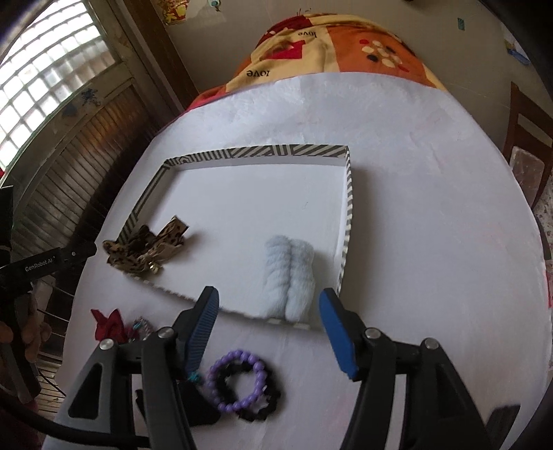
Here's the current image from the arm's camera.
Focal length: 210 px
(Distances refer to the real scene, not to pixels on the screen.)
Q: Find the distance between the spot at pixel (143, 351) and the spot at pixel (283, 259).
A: 14.0 cm
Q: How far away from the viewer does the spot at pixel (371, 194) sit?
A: 24.4 cm
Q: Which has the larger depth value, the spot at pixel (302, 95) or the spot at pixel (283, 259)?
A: the spot at pixel (302, 95)
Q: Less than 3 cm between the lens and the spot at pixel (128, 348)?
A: no
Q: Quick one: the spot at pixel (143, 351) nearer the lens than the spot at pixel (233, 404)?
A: yes
